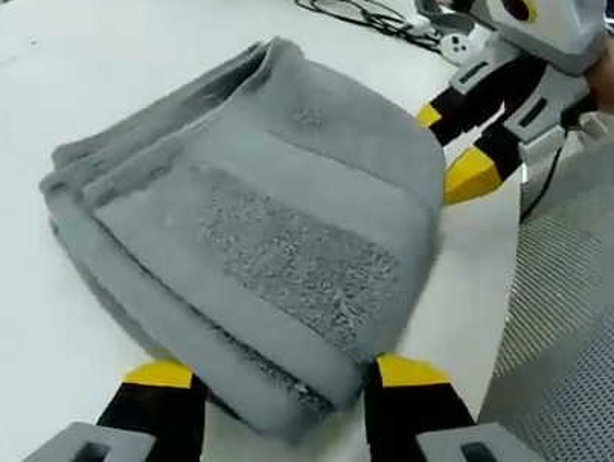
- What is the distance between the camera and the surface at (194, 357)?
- 9.6 cm.
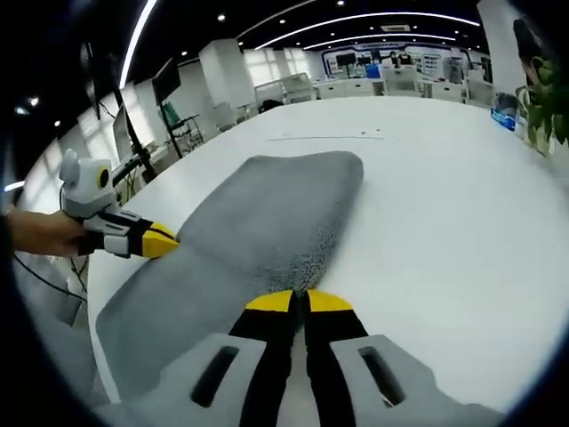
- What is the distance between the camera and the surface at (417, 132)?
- 30.1 cm.
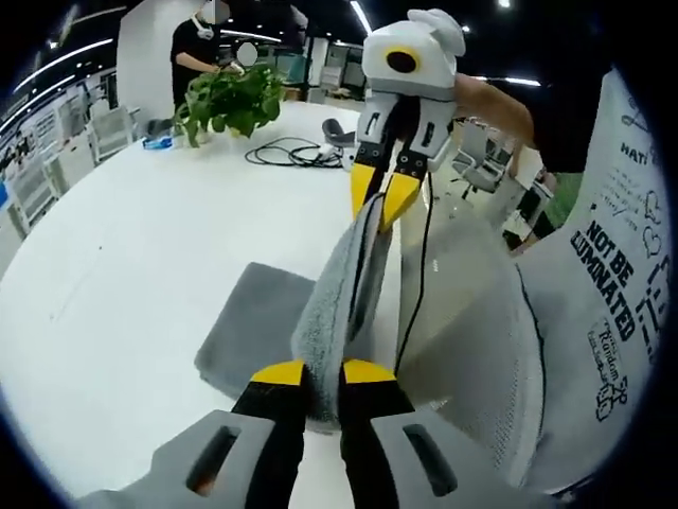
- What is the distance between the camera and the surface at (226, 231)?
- 38.2 cm.
